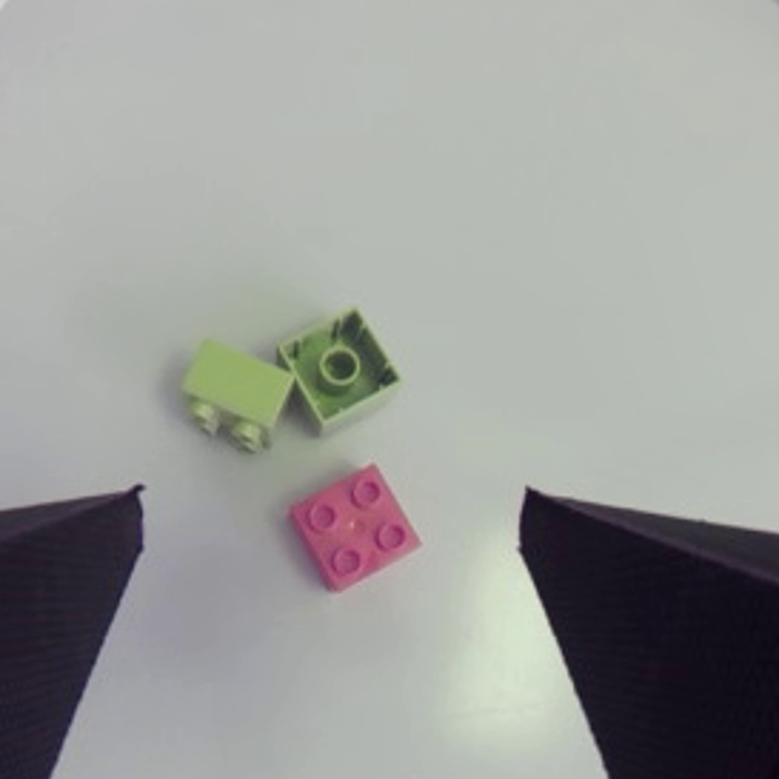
**Question:** Width of the pink brick @ (349, 517) please. Use cm.
**Answer:** 3 cm

**Question:** How far back from the lens is the pink brick @ (349, 517)?
Options: 20 cm | 13 cm
**Answer:** 20 cm

